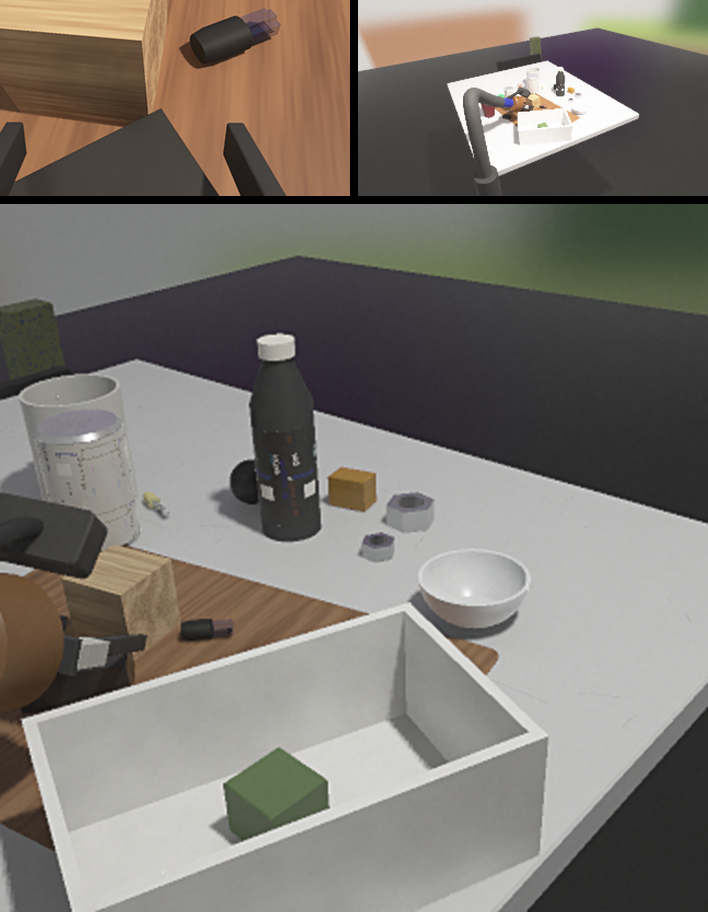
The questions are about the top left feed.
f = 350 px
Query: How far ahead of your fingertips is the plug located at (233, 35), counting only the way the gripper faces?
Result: Close to 5.7cm.
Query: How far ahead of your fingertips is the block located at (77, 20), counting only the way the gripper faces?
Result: Close to 1.5cm.
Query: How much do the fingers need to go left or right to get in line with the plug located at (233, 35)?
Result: 4.5cm right, roughly.
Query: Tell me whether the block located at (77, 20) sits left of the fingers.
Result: yes
